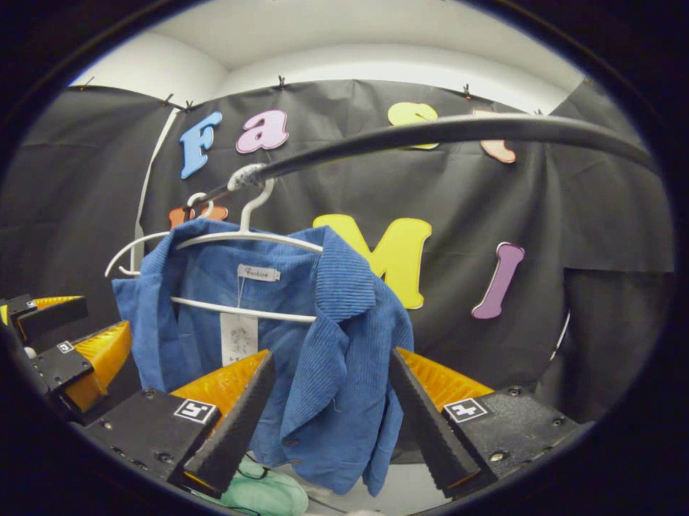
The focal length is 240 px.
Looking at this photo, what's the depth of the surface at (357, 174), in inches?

It's about 27.4 in away.

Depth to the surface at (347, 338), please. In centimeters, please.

21.5 cm from the camera.

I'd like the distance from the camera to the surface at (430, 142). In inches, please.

Looks like 4.4 in.

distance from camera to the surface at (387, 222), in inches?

The surface at (387, 222) sits about 26.3 in away.

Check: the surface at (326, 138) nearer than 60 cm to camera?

no

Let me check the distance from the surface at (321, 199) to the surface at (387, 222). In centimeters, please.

Looks like 21.6 cm.

